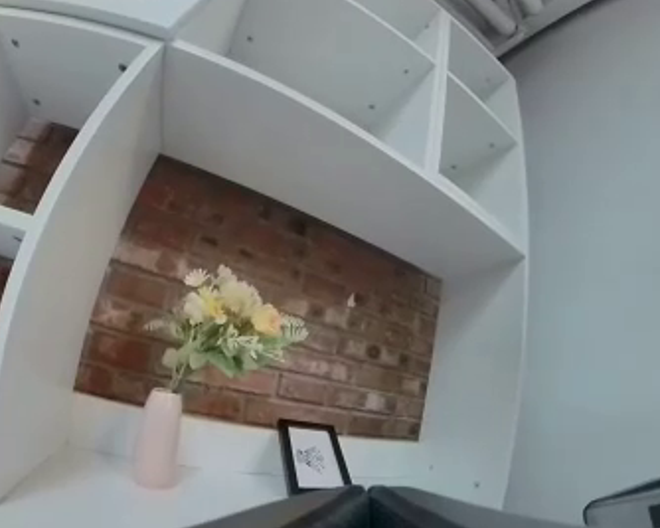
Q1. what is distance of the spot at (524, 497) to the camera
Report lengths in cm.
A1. 52.7 centimetres.

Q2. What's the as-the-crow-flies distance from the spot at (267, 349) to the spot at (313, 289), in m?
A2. 0.287 metres.

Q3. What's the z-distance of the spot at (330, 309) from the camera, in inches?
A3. 26.2 inches.

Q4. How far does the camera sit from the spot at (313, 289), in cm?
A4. 65.8 centimetres.

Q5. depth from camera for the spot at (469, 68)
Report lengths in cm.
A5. 78.6 centimetres.

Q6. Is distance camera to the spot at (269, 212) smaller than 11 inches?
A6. No.

